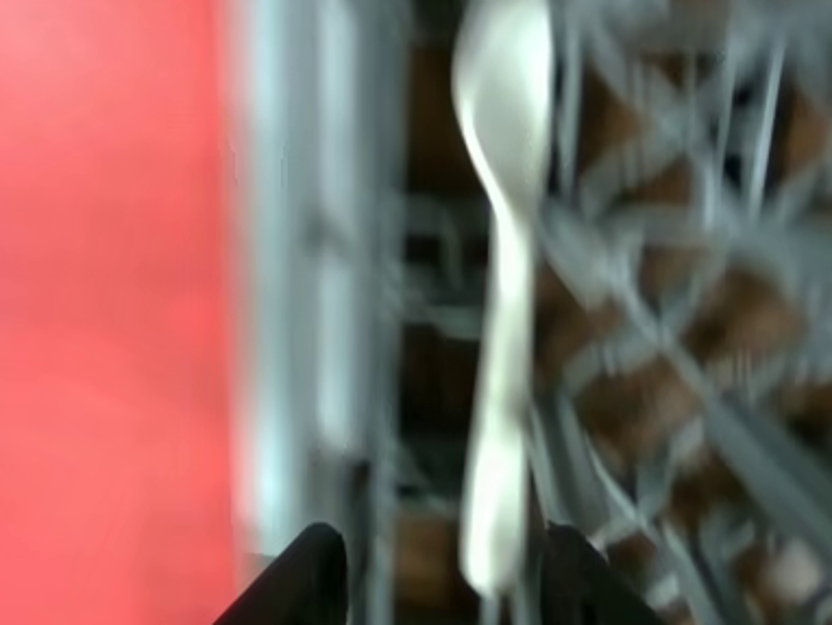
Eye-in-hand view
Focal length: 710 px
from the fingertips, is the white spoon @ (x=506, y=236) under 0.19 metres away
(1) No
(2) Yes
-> (2)
